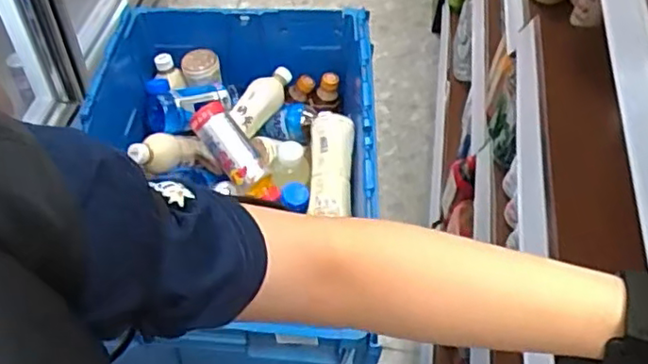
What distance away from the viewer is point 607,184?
1041mm

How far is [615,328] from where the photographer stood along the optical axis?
0.325m

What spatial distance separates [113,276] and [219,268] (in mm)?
47

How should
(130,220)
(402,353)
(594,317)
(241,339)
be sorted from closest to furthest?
(130,220)
(594,317)
(241,339)
(402,353)

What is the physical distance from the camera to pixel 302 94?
44.54 inches

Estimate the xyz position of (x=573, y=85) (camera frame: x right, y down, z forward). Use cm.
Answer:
(41.5, -16.2, 106.2)

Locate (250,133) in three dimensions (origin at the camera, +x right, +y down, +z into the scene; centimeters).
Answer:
(-12.3, -8.1, 104.9)

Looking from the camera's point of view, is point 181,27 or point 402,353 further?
point 402,353

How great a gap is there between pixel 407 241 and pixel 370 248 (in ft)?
0.076

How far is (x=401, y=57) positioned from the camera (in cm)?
207.8

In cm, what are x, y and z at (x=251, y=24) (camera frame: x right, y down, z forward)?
(-12.6, -27.5, 109.1)

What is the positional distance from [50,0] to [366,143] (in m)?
1.062

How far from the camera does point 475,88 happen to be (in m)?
1.698

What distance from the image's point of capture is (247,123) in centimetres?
103.7

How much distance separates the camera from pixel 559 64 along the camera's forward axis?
1.096 meters

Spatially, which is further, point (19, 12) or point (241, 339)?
point (19, 12)

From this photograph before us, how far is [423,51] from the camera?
2.130m

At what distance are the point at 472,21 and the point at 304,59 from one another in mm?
759

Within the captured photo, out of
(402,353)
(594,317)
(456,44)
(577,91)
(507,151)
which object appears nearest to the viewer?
(594,317)

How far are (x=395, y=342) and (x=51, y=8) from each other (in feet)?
3.808

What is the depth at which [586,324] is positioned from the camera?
0.328 m

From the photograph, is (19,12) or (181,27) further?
(19,12)

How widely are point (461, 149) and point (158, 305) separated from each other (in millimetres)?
1374
